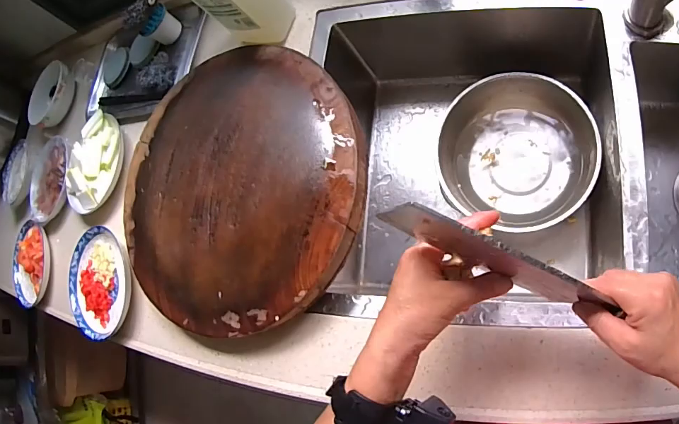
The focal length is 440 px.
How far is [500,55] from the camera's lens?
2.136ft

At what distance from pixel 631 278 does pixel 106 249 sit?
73.1 centimetres

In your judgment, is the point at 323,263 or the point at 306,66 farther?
the point at 306,66

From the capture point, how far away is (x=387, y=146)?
705 millimetres

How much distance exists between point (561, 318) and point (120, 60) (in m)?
0.844

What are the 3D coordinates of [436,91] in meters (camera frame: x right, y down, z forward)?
(0.158, -0.202, 0.694)

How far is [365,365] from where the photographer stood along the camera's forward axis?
12.66 inches

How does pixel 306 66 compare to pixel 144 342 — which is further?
pixel 144 342

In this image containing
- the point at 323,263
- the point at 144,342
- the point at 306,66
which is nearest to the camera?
the point at 323,263

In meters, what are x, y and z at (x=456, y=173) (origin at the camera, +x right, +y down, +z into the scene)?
(0.170, -0.056, 0.616)

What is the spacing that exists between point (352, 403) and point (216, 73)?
47.0 centimetres

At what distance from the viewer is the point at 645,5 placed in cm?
36.5

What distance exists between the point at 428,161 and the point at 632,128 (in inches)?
13.21

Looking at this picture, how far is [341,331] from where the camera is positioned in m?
0.481

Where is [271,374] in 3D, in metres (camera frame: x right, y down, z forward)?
(-0.090, 0.198, 0.507)

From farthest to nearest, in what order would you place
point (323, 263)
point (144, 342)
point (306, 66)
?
point (144, 342) → point (306, 66) → point (323, 263)

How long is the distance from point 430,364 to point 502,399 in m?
0.085

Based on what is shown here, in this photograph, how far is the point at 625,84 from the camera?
0.403m

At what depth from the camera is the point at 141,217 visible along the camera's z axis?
590 mm

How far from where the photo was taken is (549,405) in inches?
14.69

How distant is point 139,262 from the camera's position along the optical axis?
0.574 meters

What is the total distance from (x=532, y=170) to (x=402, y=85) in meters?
0.266
